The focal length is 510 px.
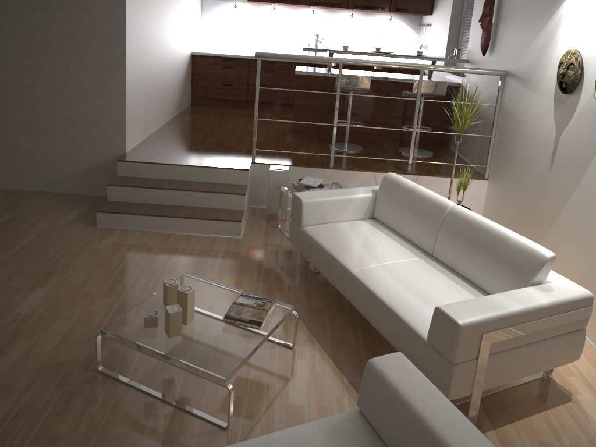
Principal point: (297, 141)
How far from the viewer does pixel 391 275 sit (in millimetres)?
2966

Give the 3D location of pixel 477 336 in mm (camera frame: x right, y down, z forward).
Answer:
(795, 862, 2256)

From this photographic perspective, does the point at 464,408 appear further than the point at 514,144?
No

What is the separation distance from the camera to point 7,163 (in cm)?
491

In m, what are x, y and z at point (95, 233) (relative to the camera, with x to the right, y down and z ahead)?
(-1.65, 0.74, 4.15)

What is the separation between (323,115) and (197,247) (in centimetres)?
261

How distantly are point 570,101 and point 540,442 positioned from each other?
2218 mm

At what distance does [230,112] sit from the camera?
7.41m

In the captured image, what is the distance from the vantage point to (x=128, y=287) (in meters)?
3.38

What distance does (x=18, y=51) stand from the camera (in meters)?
4.67

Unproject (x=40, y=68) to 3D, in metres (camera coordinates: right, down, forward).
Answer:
(-2.37, -0.68, 4.70)

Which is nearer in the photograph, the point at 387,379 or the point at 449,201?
the point at 387,379

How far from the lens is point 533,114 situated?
4112 mm

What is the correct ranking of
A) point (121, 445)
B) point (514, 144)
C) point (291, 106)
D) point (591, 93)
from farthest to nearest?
1. point (291, 106)
2. point (514, 144)
3. point (591, 93)
4. point (121, 445)

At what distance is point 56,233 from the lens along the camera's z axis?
4.09m

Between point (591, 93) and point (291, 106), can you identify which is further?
point (291, 106)

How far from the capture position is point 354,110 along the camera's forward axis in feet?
19.9

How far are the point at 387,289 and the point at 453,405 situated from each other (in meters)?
1.11

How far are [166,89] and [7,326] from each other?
3781 mm

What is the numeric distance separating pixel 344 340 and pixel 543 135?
7.32ft

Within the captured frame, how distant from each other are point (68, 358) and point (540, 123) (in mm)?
3598

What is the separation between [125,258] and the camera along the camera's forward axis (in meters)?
3.77

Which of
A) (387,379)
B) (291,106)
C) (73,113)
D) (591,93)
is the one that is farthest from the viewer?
(291,106)
